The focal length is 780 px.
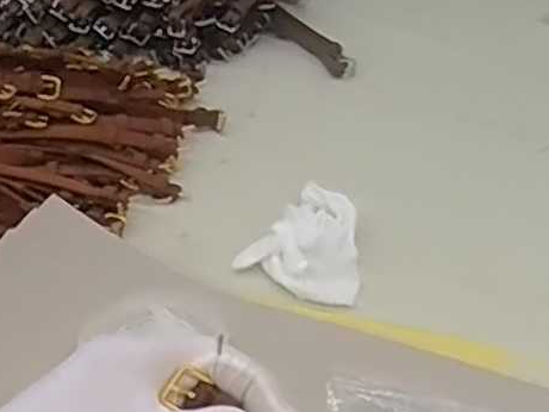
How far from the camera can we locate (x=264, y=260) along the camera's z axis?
61.0 cm

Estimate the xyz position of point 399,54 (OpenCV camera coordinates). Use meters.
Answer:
(0.143, -0.174, 0.895)

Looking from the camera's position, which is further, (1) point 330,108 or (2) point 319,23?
(2) point 319,23

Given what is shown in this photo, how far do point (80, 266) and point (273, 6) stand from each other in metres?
0.467

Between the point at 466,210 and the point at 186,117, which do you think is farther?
the point at 186,117

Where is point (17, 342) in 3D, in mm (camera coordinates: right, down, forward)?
(-174, 92, 533)

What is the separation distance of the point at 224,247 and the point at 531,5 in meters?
0.561

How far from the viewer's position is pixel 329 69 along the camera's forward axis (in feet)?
2.806

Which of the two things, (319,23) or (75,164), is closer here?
(75,164)

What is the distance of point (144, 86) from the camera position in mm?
772

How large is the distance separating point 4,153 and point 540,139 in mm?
494

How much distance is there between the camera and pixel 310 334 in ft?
1.756

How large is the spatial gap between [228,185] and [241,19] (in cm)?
25.5

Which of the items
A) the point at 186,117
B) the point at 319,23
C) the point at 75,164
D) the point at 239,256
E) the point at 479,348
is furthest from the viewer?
the point at 319,23

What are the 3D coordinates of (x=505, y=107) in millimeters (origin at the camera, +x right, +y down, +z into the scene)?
(234, -100, 793)

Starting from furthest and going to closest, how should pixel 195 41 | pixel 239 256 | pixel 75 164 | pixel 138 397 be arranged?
pixel 195 41 → pixel 75 164 → pixel 239 256 → pixel 138 397

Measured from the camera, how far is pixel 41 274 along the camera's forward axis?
56.1 cm

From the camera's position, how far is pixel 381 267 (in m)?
0.619

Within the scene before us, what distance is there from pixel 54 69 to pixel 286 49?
0.273 metres

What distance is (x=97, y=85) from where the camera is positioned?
753 mm

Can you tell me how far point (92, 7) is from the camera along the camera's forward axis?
0.894 metres

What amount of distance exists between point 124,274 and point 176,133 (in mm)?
202

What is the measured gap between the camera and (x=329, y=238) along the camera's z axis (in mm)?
605
